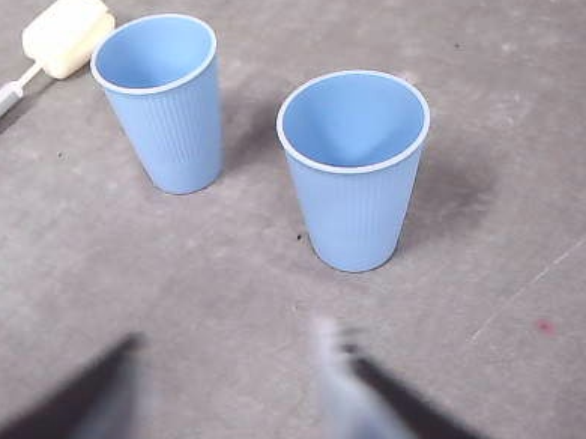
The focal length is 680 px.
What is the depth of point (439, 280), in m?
0.420
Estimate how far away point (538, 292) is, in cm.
40.3
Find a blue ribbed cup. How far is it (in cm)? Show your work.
Position in the image: (157, 65)
Edges: (135, 20), (218, 173)
Span in the image = √((218 - 135)² + (173 - 20)²) = 174 px
Real span ≈ 12.1 cm
Depth = focal length · real span / span in the image = 680 · 12.1 / 174 = 47.3 cm
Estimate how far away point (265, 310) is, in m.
0.426
